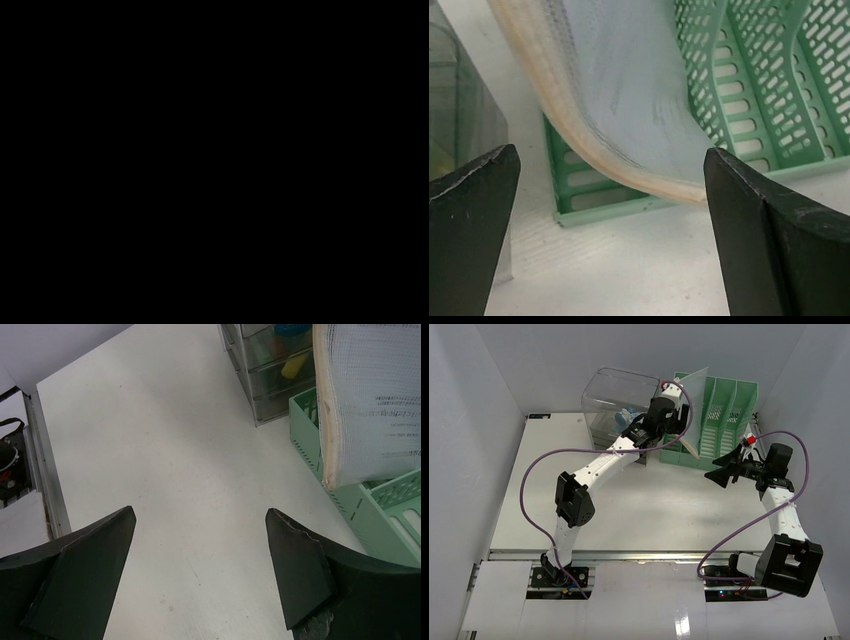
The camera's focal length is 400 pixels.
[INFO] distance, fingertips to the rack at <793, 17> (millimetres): 285
